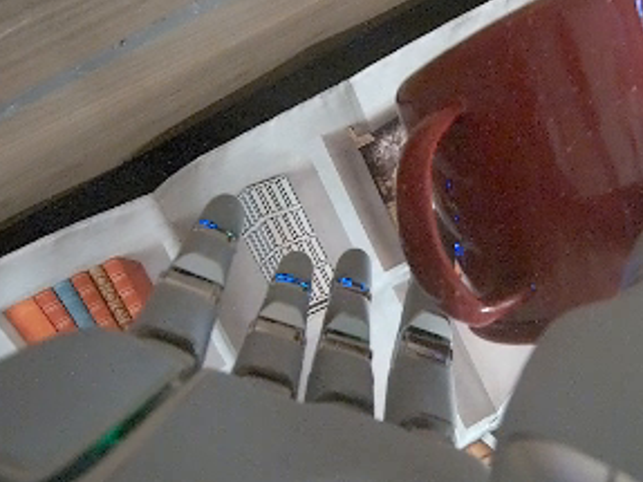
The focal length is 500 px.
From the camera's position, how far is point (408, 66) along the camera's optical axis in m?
0.518

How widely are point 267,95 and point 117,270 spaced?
223 millimetres

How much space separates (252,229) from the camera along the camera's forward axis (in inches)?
20.51

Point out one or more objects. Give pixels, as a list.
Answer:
- cup (556,137)

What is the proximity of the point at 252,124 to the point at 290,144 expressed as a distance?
0.227 ft

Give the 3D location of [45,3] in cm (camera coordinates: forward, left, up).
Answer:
(24.6, 11.1, 9.1)

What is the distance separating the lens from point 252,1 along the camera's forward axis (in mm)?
348

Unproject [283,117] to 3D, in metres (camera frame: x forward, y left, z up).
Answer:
(0.513, 0.031, 0.109)

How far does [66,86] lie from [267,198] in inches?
8.42

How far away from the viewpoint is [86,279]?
1.762 ft

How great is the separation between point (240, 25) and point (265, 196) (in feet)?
0.565

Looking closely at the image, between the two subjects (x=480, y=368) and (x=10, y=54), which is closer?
(x=10, y=54)

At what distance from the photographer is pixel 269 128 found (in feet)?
1.690

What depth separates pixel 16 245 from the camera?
567 millimetres

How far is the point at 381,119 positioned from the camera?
0.512 m

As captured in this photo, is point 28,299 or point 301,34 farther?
point 28,299

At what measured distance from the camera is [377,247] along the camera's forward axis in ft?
1.738

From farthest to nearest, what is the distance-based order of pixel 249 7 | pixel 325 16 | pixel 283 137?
pixel 283 137, pixel 325 16, pixel 249 7
